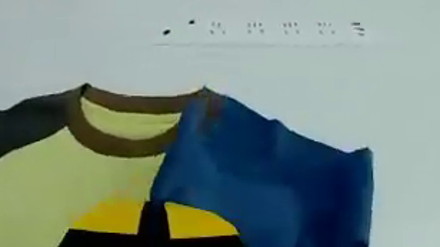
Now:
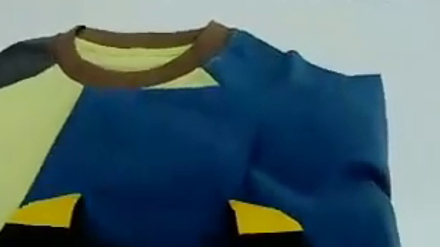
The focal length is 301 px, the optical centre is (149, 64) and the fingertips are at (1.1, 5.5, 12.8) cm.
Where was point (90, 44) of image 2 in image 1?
[95, 107]
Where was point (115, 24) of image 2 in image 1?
[115, 84]
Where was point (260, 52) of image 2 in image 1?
[247, 120]
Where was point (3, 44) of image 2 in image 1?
[14, 99]
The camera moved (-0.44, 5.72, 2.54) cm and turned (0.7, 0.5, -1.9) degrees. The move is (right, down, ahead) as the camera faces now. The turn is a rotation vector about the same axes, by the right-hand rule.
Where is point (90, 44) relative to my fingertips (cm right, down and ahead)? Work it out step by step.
Match in image 1: (95, 107)
Lens distortion: small
With the camera's turn undone = (95, 107) rotated by (-0.7, -0.5, 1.9) degrees = (91, 109)
Disparity in y = 109 − 44 = 65 px
Pixels from centre = 109 − 64 = 45 px
Depth = (focal length × move down − pixels from centre × move ahead) / disparity = (301 × 5.72 − 45 × 2.54) / 65 = (1721.72 − 114.3) / 65 = 1607.42 / 65 = 24.7 cm
Right of the camera = (x − centre x) × depth / focal length = (90 − 149) × 24.7 / 301 = -4.8 cm
Down from the camera = (y − centre y) × depth / focal length = (44 − 64) × 24.7 / 301 = -1.6 cm
Offset = (right, down, depth) − fingertips = (-4.8, -1.6, 24.7) − (1.1, 5.5, 12.8) = (-5.9, -7.1, 11.9) cm
Between the fingers? no
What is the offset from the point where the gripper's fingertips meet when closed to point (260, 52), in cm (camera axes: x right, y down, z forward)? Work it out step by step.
Match in image 1: (247, 120)
Lens distortion: small
With the camera's turn undone = (247, 120) rotated by (-0.7, -0.5, 1.9) degrees = (242, 127)
Disparity in y = 127 − 52 = 75 px
Pixels from centre = 127 − 64 = 63 px
Depth = (focal length × move down − pixels from centre × move ahead) / disparity = (301 × 5.72 − 63 × 2.54) / 75 = (1721.72 − 160.02) / 75 = 1561.7 / 75 = 20.8 cm
Right of the camera ≈ 8.1 cm
Down from the camera ≈ -0.9 cm
Offset = (right, down, depth) − fingertips = (8.1, -0.9, 20.8) − (1.1, 5.5, 12.8) = (7.0, -6.4, 8.0) cm
Between the fingers? no
